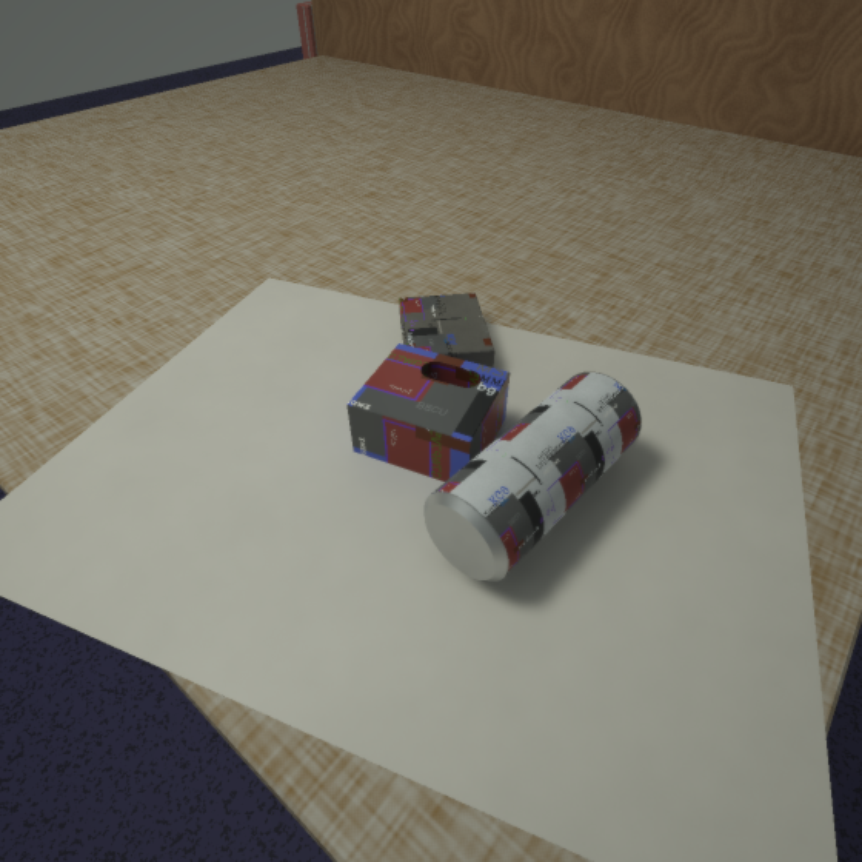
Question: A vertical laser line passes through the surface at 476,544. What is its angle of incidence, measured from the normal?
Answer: 90°

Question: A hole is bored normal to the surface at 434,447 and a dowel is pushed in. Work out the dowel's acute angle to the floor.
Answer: 0°

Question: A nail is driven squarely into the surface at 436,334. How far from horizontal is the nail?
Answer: 90°

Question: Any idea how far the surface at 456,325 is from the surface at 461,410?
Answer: 4.5 inches

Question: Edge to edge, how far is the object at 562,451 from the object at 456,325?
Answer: 2.5 inches

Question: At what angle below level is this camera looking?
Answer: 43°

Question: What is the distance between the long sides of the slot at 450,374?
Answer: 0.7 inches

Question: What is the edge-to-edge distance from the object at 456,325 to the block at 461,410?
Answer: 0.4 inches

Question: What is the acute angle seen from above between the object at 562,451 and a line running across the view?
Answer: 47°

